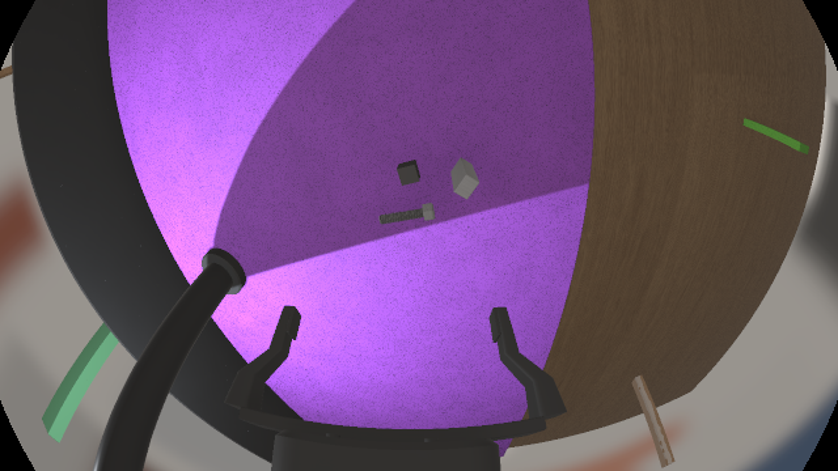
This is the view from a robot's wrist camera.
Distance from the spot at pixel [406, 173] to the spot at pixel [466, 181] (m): 0.072
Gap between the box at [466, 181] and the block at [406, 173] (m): 0.034
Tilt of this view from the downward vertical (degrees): 32
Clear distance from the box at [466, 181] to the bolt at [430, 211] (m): 0.041
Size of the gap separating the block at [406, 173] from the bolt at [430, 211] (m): 0.031
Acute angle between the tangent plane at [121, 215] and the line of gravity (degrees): 0
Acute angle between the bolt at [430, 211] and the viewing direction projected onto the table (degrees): 74
